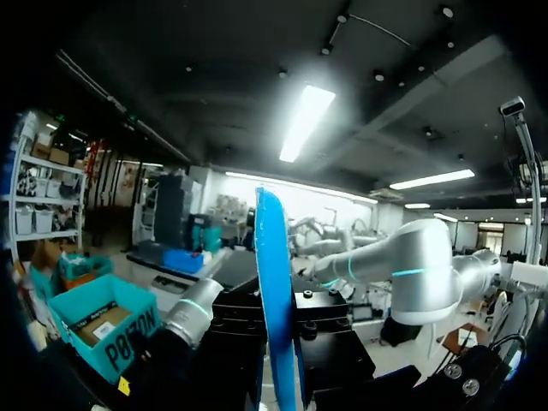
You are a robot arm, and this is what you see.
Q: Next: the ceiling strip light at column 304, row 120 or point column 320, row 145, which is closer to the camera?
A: the ceiling strip light at column 304, row 120
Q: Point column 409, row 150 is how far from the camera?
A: 7.5 feet
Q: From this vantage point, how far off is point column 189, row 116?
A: 10.3 feet
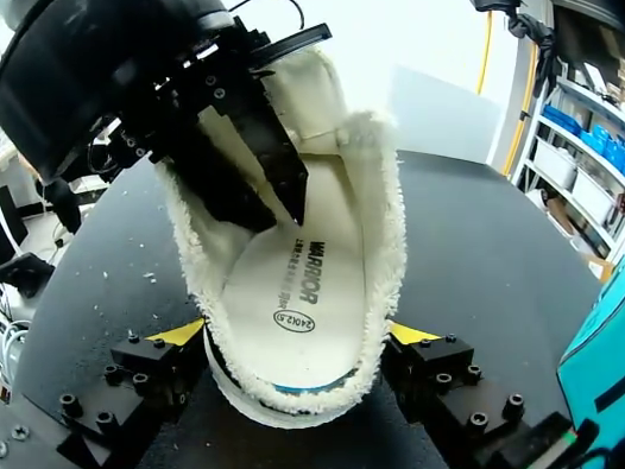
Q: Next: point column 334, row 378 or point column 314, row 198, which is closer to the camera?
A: point column 334, row 378
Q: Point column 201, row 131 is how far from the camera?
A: 0.3 feet
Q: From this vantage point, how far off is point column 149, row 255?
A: 0.5 feet
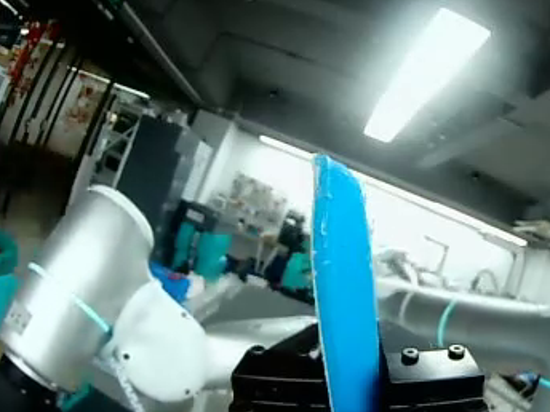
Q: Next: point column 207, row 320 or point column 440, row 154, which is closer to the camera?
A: point column 207, row 320
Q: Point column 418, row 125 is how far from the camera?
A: 11.7 feet
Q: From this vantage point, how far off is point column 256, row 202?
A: 16.2 feet
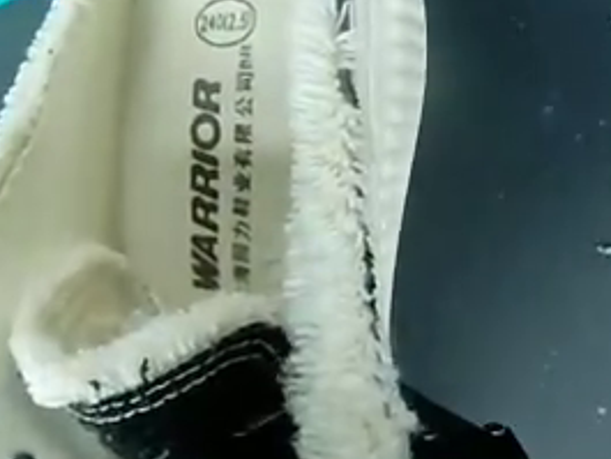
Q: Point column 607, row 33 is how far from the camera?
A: 0.5 feet
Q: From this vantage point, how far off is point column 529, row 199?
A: 0.5 feet
